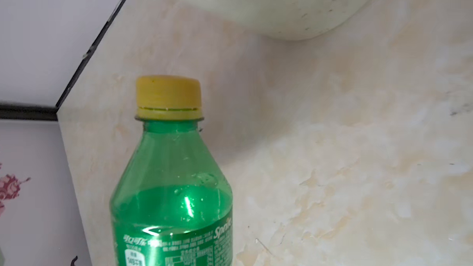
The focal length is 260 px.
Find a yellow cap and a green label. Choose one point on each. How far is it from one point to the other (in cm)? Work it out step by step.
Yellow cap: at (167, 95), depth ≈ 11.7 cm
Green label: at (167, 264), depth ≈ 12.3 cm
Difference in the image plane ≈ 7.2 cm
Depth difference = 12.3 − 11.7 = 0.6 cm
Total distance = √(difference in the image plane² + depth difference²) = √(7.2² + 0.6²) = 7.2 cm
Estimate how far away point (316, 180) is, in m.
0.305
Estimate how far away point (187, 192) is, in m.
0.123
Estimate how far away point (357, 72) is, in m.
0.267
